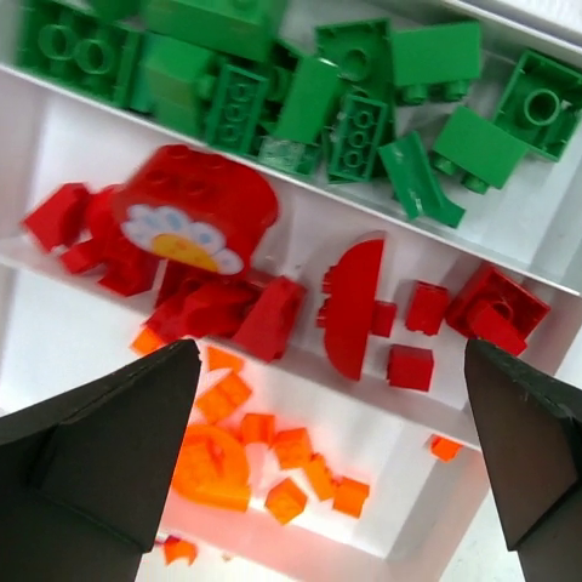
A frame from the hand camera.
Give the horizontal offset in the image from the fingertips to the small orange lego @ (285, 502). I need it in metres.
Answer: 0.026m left to line up with the small orange lego @ (285, 502).
Please estimate the fingertips' distance from the white tray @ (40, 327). I need it in metres.
Answer: It's 0.190m.
Report the depth value at the small orange brick @ (292, 449). I need it in metres.
Answer: It's about 0.242m away.
Sideways adjustment for the small orange brick @ (292, 449) (metres)?
Answer: Probably 0.022m left.
How far ahead of the fingertips, in the direction they point, is the green brick @ (546, 97) (metres)?
Answer: Roughly 0.093m ahead of the tips.
Operator question: is the green brick @ (546, 97) on the right of the gripper? Write 1 for yes and 0 for no.
Answer: 1
What's the distance to the small orange lego @ (285, 502) from the camera position (metres)?
Answer: About 0.249m.
